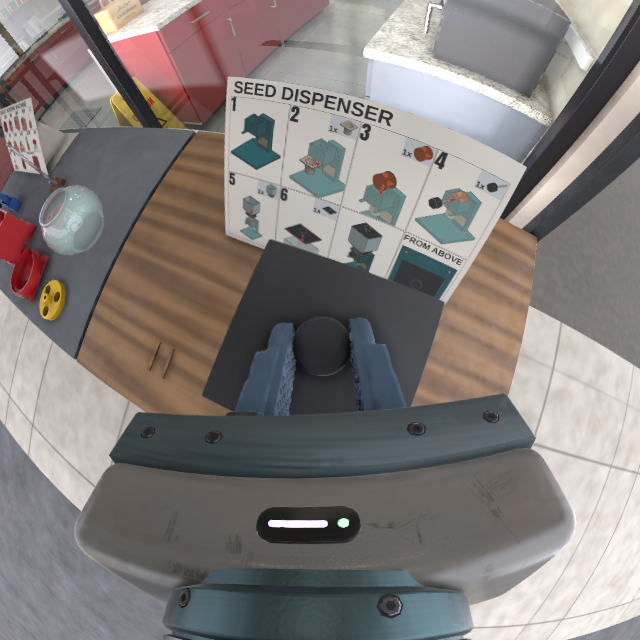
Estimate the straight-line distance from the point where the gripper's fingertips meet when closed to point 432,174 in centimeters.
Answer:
29.3

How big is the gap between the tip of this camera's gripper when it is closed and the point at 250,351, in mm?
45

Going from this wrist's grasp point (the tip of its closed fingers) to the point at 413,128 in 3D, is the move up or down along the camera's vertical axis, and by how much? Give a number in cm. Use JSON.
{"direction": "up", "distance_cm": 24.0}

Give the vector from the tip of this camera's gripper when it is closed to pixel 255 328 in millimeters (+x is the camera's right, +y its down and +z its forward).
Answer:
(-40, -4, 15)

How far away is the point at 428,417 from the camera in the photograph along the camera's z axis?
7.0 centimetres

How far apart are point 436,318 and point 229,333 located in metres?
0.13

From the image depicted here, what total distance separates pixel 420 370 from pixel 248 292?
0.11 meters

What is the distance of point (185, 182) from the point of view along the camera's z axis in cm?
59.4

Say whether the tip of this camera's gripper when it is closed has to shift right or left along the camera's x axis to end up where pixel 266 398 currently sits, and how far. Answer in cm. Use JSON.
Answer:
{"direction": "left", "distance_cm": 2.0}

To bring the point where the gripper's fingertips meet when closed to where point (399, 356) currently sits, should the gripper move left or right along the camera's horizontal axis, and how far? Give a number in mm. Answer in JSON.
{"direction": "right", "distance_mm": 45}

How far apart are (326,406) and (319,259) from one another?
8.9cm

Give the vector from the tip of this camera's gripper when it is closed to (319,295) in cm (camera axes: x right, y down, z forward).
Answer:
(-0.1, -2.4, 1.7)

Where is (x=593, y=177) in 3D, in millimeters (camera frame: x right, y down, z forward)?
(458, -239, 316)

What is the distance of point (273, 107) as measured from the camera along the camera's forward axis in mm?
342

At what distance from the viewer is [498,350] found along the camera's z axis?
0.49 metres

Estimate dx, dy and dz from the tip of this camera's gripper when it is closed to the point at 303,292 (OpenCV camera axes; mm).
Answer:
(-11, -26, 18)

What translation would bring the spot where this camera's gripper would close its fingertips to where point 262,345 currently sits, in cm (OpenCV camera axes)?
(-3.5, 0.6, 1.3)

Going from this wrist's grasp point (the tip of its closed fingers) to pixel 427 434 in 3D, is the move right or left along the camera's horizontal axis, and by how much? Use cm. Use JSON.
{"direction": "right", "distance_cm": 2.4}

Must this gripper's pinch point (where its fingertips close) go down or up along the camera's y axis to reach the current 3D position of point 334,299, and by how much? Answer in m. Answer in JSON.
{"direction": "up", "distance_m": 0.021}

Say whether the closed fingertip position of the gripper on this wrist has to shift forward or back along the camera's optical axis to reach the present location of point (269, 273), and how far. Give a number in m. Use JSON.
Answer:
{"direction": "forward", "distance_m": 0.022}
